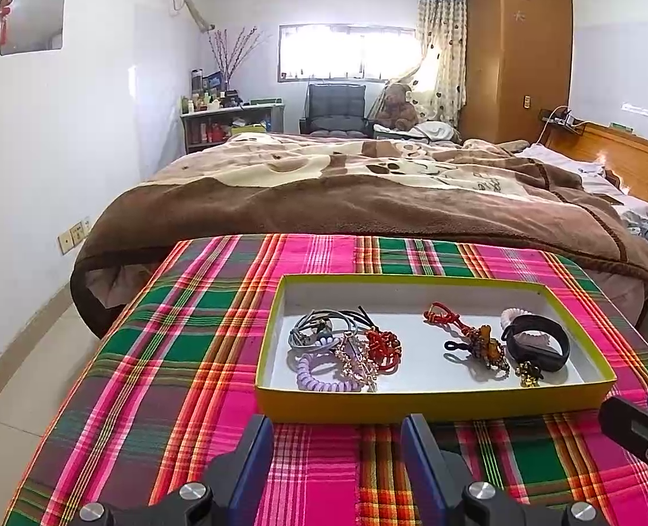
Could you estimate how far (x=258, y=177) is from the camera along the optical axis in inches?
37.71

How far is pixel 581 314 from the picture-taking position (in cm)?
33.7

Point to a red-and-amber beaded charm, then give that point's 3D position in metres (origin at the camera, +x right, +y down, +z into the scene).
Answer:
(476,341), at (0.123, 0.060, 0.261)

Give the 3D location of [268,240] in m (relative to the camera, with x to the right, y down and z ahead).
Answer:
(-0.077, -0.032, 0.490)

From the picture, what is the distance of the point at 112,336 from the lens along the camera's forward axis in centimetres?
30.1

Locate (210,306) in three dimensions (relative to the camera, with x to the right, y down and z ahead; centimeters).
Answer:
(-11.7, 4.2, 34.9)

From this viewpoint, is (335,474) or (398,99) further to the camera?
(398,99)

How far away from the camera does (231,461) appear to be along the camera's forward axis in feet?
0.27

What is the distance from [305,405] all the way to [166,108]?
263.0 cm

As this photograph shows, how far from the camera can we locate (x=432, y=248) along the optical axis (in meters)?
0.47

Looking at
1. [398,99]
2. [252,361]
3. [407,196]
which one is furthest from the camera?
[398,99]

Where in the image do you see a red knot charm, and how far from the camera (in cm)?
(384,345), 27.5 cm

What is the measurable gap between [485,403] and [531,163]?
4.741 ft

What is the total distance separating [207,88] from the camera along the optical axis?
2.63m

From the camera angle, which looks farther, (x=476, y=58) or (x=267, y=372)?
(x=476, y=58)

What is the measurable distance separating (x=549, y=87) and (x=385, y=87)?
1289 mm

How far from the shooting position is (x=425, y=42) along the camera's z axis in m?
2.45

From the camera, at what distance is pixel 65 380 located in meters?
0.92

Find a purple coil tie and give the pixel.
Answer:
[320,375]

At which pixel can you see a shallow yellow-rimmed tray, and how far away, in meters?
[431, 403], 0.204 meters

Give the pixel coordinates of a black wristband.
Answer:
(540, 345)

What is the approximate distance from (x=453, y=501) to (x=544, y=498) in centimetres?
16.5

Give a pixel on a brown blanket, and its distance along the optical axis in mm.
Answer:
(344, 188), 916 mm
